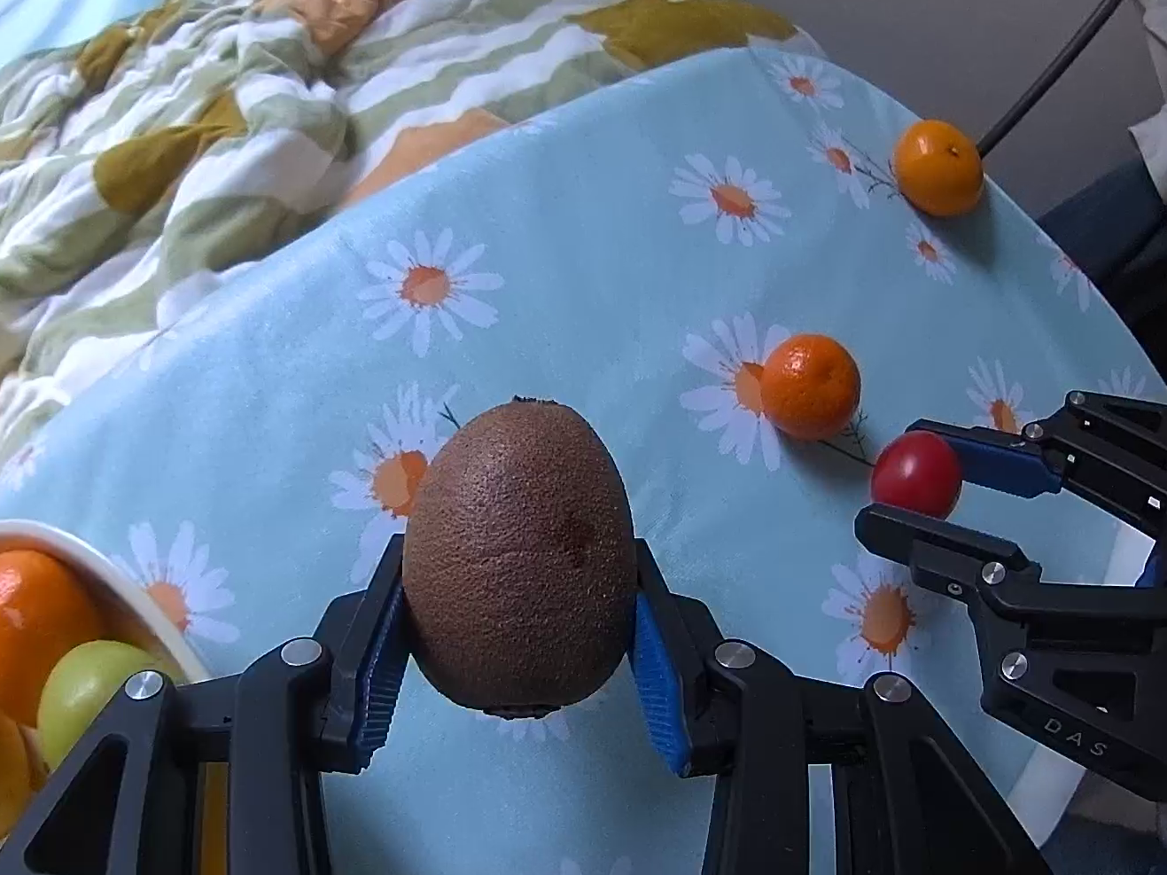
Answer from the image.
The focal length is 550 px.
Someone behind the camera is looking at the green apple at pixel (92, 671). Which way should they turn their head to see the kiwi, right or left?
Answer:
Right.
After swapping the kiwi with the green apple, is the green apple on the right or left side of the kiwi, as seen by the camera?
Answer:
Right.
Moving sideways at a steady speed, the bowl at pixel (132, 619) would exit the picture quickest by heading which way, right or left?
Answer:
Left.
